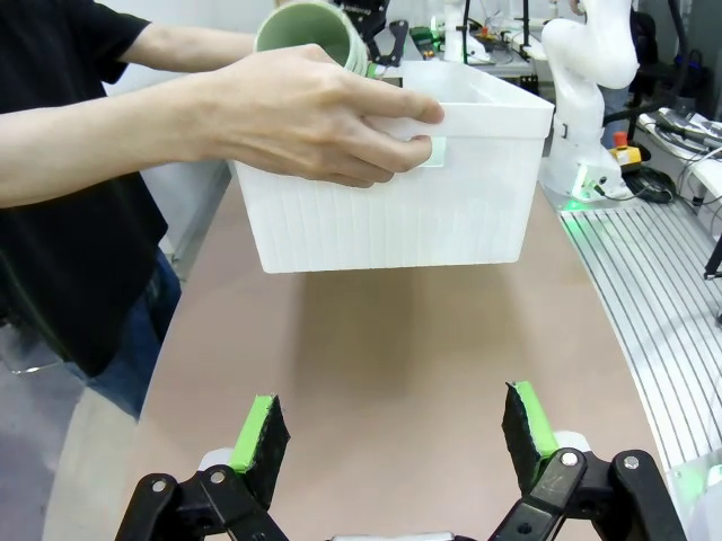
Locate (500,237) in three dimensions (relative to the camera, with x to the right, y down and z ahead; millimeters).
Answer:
(113, -34, 326)

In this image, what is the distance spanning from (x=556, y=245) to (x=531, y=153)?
0.348 m

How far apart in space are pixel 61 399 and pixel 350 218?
2.051 meters

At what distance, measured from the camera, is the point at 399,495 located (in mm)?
358

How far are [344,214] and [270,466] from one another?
8.86 inches

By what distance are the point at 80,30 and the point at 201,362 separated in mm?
510

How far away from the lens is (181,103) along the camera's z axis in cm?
21.1

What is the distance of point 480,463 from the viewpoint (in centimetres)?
36.9

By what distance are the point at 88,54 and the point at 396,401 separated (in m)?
0.635

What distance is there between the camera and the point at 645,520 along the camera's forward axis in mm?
61

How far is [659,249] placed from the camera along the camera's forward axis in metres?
0.728

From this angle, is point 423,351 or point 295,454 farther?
point 423,351

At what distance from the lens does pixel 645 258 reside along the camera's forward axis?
28.27 inches

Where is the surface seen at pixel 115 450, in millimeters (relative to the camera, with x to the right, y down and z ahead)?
(-1028, 715, 1372)

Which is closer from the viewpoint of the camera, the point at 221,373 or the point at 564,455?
the point at 564,455

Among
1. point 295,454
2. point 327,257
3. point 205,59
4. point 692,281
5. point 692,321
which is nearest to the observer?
point 327,257

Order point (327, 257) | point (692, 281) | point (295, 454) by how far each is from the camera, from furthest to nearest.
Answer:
point (692, 281)
point (295, 454)
point (327, 257)

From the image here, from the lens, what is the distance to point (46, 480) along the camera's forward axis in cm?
125.6

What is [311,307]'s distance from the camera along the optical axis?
1.804ft

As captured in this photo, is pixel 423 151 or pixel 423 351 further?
pixel 423 351

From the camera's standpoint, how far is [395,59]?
44.5cm

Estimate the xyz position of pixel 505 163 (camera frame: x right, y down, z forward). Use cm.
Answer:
(10.4, -8.3, 27.9)

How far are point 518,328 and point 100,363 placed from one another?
615 mm
